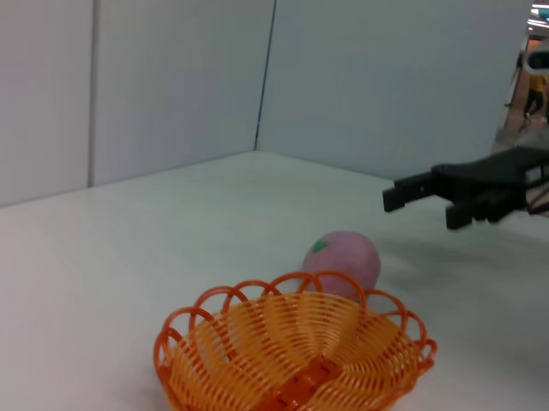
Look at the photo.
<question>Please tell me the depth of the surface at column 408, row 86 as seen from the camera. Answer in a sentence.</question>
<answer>I'd estimate 0.806 m.</answer>
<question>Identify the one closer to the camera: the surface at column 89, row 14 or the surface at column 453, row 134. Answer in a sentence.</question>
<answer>The surface at column 89, row 14 is closer to the camera.</answer>
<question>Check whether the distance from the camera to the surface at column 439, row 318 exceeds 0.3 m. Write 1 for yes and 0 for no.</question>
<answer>1</answer>
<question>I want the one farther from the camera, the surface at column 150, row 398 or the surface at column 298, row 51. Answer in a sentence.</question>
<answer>I think the surface at column 298, row 51.</answer>
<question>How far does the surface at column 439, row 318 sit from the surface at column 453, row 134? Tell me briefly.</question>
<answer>About 0.447 m.</answer>
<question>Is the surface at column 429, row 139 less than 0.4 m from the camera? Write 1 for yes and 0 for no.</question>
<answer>0</answer>
